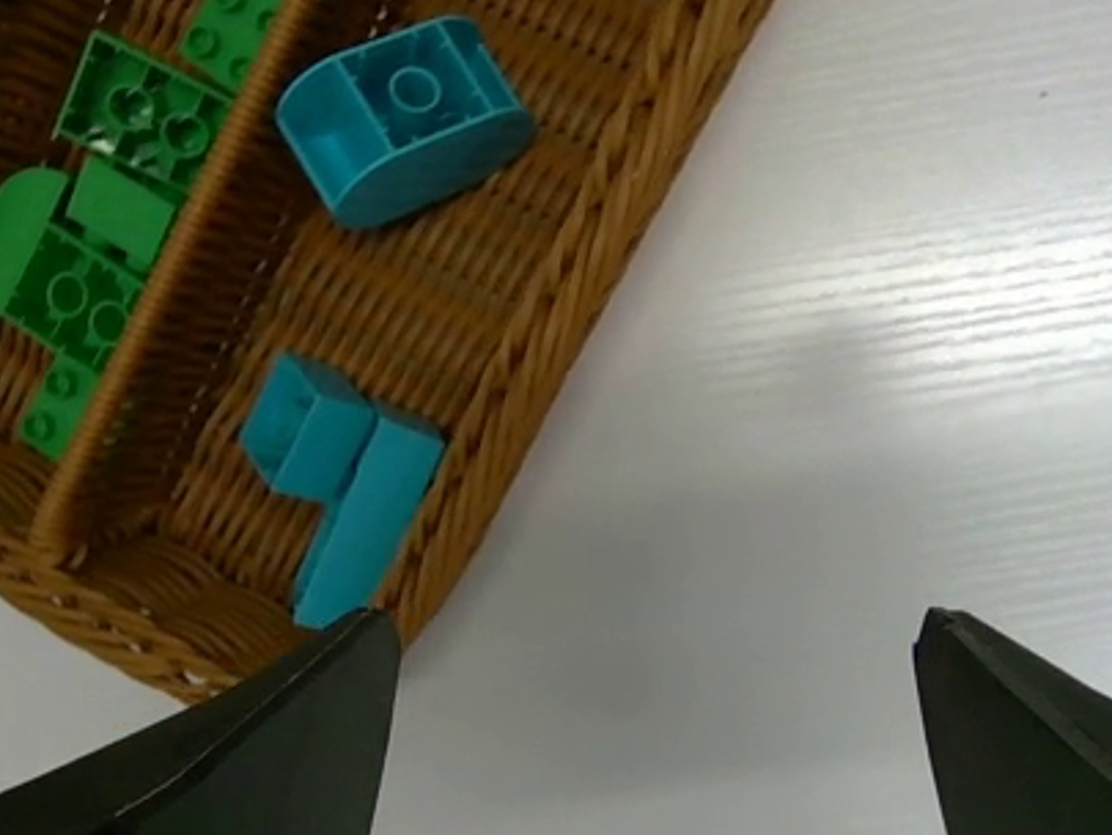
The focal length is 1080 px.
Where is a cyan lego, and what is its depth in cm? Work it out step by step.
Position in the image: (402, 122)
Edge pixels: (302, 171), (501, 72)
Apparent span = sqrt((501 - 302)**2 + (171 - 72)**2) = 222 px
True span ~ 6.3 cm
Distance from the camera = focal length * true span / apparent span = 1080 * 6.3 / 222 = 30.6 cm
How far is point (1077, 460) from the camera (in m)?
0.32
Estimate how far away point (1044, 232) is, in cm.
30.9
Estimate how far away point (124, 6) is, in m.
0.34
